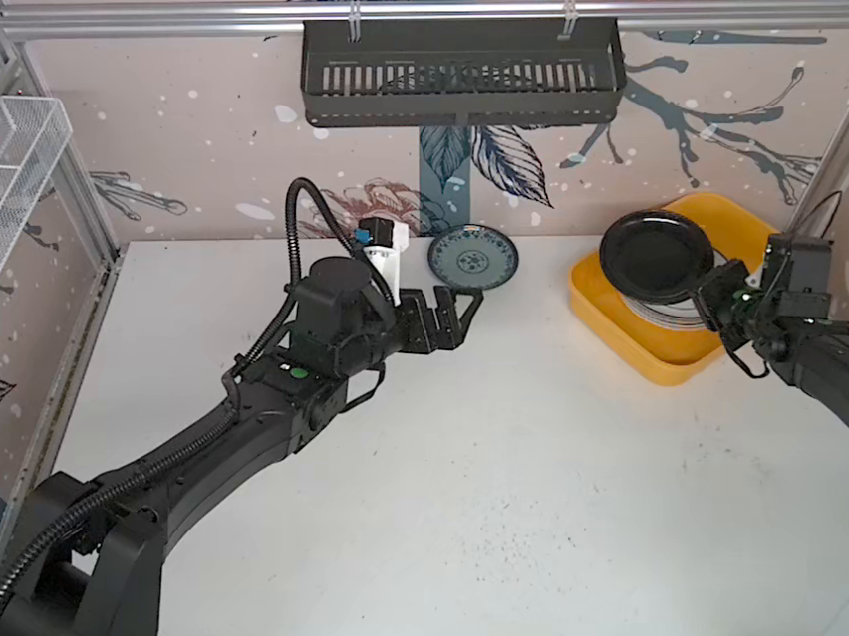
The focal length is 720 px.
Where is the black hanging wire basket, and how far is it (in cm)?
(381, 78), 107.6 cm
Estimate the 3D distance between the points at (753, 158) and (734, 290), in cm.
40.3
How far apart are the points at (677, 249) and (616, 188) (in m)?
0.229
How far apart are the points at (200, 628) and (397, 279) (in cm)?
58.0
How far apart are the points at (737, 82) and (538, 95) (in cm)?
28.5
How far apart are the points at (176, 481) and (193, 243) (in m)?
0.800
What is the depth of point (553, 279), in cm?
118.0
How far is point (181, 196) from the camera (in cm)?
119.9
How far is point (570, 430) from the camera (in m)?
1.020
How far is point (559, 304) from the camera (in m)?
1.151
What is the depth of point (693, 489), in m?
0.956
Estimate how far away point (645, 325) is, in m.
1.097
